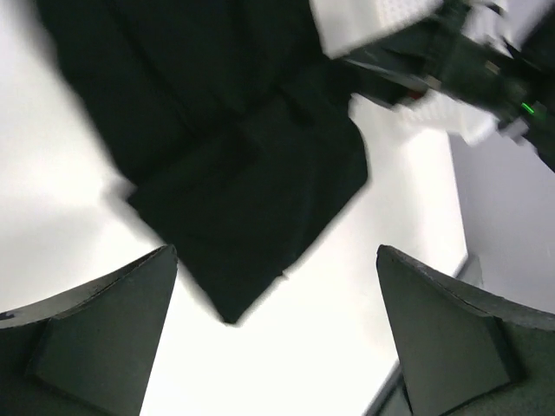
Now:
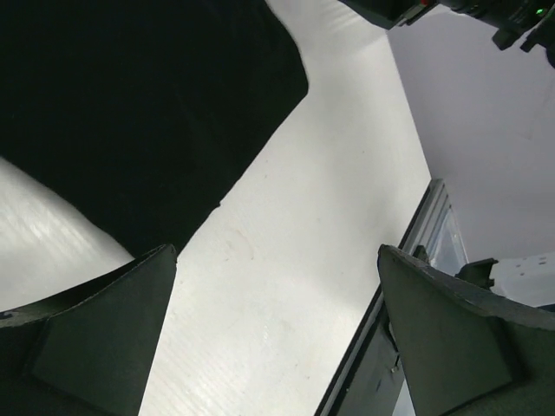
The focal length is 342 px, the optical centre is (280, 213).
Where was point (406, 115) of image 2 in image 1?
[452, 195]
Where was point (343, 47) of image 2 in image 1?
[405, 139]
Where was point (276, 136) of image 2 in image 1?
[337, 221]
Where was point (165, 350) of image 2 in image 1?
[230, 389]
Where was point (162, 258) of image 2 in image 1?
on the gripper
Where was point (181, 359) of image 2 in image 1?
[239, 397]
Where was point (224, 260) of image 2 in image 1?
[282, 322]
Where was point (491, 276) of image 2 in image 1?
hidden
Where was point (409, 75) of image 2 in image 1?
[461, 159]
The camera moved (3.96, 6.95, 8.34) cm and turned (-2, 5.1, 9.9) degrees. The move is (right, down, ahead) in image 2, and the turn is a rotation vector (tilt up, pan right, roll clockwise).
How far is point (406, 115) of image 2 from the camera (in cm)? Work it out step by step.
Match in image 1: (452, 195)
Lens distortion: small
Corrected for the turn = (452, 195) rotated by (2, -5.1, -9.9) degrees = (410, 158)
Parallax in y = 158 − 115 = 43 px
Pixels from centre = 158 − 213 = -55 px
Depth = (focal length × move down − pixels from centre × move ahead) ÷ parallax = (342 × 6.95 − (-55) × 8.34) ÷ 43 = (2376.9 − (-458.7)) ÷ 43 = 2835.6 ÷ 43 = 65.9 cm
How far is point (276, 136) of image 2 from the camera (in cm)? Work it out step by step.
Match in image 1: (337, 221)
Lens distortion: small
Corrected for the turn = (337, 221) rotated by (2, -5.1, -9.9) degrees = (306, 202)
Parallax in y = 202 − 136 = 66 px
Pixels from centre = 202 − 213 = -11 px
Depth = (focal length × move down − pixels from centre × move ahead) ÷ parallax = (342 × 6.95 − (-11) × 8.34) ÷ 66 = (2376.9 − (-91.74)) ÷ 66 = 2468.64 ÷ 66 = 37.4 cm
